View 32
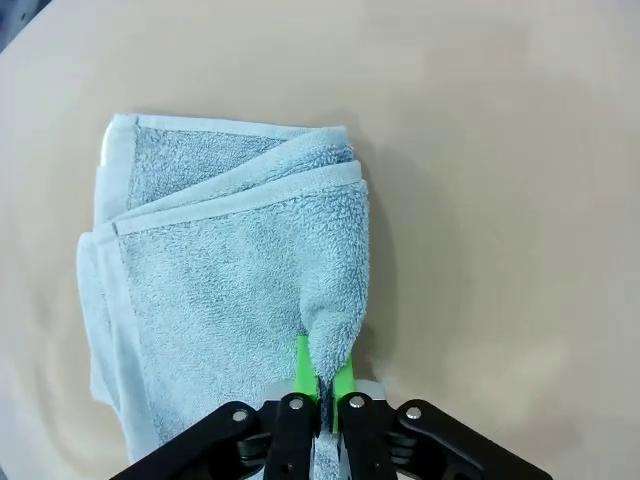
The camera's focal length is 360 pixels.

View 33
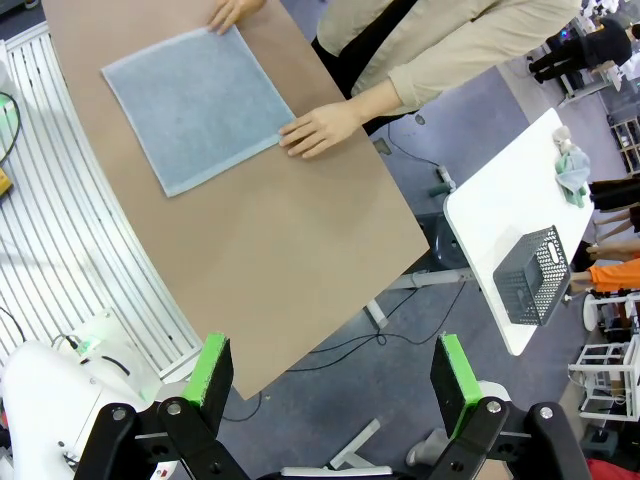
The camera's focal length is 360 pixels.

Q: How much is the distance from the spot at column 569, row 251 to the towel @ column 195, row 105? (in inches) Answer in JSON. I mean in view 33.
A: {"answer_in": 60.1}
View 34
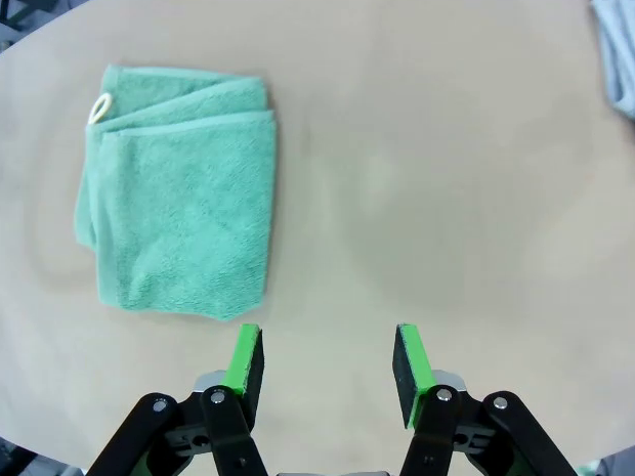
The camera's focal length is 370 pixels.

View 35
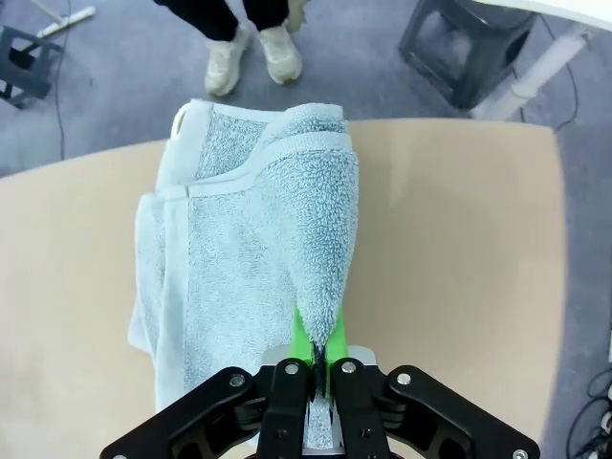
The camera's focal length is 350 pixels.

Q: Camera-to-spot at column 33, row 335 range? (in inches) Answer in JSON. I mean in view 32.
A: {"answer_in": 9.7}
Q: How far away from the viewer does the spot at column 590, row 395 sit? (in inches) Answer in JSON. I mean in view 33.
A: {"answer_in": 115.7}
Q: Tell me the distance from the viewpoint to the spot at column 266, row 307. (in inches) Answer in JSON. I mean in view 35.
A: {"answer_in": 6.8}
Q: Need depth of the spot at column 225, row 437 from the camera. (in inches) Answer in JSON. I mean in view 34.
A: {"answer_in": 3.4}
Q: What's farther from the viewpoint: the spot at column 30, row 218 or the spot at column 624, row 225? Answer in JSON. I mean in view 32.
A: {"answer": "spot at column 30, row 218"}
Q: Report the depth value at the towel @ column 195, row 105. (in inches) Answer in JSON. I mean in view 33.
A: {"answer_in": 27.4}
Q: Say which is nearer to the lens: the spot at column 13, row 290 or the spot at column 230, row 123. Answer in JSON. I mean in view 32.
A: {"answer": "spot at column 230, row 123"}
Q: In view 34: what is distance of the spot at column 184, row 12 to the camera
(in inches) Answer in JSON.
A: {"answer_in": 10.6}
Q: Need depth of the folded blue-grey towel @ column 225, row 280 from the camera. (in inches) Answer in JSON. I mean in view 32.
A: {"answer_in": 6.0}
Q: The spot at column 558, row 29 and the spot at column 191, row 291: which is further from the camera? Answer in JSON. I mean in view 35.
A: {"answer": "spot at column 558, row 29"}
